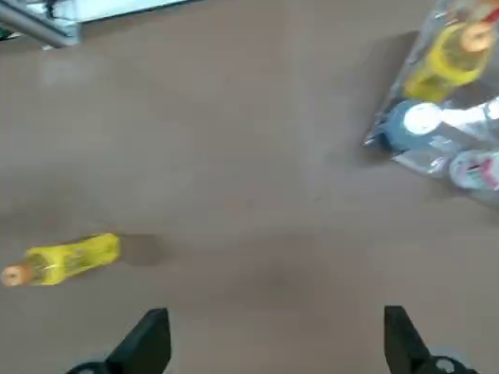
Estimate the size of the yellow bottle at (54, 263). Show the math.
Actual span ~ 21.5 cm
Endpoints: (2, 274), (119, 250)
Apparent span = sqrt((119 - 2)**2 + (274 - 250)**2) = 119 px
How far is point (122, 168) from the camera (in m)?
0.73
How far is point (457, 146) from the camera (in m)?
0.66
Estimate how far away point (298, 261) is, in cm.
70.5
